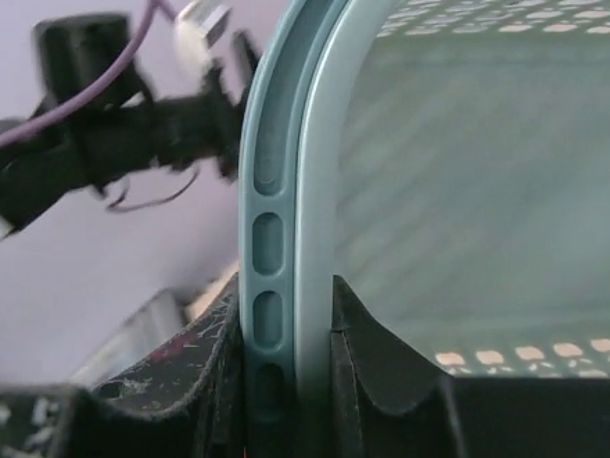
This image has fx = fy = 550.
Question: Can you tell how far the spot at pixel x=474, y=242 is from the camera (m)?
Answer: 0.29 m

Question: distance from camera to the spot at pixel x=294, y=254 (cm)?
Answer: 12 cm

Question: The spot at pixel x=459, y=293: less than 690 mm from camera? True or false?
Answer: True

